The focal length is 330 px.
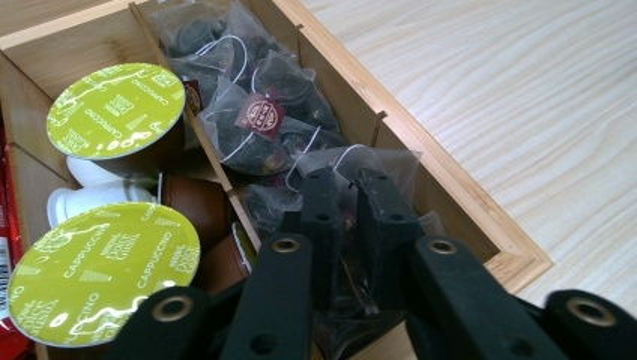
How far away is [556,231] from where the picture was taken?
0.186 meters

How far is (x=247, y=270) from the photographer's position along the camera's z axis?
0.117 meters

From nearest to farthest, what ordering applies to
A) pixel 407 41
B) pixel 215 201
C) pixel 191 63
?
pixel 215 201 < pixel 191 63 < pixel 407 41

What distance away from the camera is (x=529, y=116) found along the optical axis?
0.227 m

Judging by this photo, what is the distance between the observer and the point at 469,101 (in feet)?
0.772

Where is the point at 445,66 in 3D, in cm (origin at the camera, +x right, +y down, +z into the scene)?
(10.0, -8.8, 25.3)

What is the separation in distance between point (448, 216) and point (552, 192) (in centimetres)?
12.1

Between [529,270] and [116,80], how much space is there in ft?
0.575

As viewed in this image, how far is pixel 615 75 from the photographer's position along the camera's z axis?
9.61 inches

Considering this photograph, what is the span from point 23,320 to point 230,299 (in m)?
0.070

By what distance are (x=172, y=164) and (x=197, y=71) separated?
0.053 meters

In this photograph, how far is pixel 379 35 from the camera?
0.900 feet

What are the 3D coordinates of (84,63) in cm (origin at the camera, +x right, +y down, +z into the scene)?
(-13.8, -6.9, 19.1)

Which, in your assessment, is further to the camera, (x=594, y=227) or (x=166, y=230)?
(x=594, y=227)

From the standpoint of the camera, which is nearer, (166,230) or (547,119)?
(166,230)

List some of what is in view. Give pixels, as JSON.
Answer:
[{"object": "red packet", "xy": [5, 225]}, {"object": "tea bag", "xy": [353, 161]}]

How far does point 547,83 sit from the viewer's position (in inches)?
9.52

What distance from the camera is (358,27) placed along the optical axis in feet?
0.917
